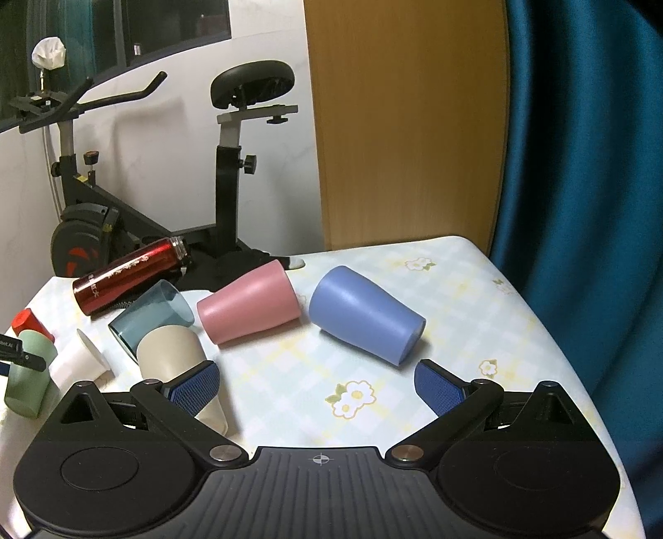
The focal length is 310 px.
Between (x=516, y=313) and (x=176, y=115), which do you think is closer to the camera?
(x=516, y=313)

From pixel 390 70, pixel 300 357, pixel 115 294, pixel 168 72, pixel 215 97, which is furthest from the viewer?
pixel 168 72

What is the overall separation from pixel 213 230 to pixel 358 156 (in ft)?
1.729

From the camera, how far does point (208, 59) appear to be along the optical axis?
73.7cm

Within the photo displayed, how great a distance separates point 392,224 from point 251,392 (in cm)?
34.2

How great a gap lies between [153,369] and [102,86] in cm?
115.6

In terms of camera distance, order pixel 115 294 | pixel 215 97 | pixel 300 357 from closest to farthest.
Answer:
pixel 300 357, pixel 115 294, pixel 215 97

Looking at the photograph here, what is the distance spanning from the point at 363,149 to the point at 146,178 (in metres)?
0.922

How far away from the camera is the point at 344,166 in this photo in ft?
1.407

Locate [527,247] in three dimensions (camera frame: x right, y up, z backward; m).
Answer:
(0.336, 0.068, -0.431)

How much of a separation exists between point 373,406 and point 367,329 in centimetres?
7.0

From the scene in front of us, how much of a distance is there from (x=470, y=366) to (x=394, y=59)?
0.397 m

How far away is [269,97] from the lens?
2.058 feet

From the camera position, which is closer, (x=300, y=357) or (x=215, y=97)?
(x=300, y=357)

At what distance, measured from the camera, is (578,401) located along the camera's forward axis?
8.43 inches

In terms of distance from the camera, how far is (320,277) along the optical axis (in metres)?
0.422

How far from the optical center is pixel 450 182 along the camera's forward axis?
1.448ft

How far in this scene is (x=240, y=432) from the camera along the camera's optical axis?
241mm

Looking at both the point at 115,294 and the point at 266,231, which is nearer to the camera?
the point at 115,294

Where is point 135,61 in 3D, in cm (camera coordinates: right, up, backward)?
(-71.7, 85.9, -75.3)

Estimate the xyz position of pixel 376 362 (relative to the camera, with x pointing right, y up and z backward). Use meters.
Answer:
(0.050, -0.073, -0.294)

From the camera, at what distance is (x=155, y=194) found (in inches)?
39.07

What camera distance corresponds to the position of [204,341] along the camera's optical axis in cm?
33.2
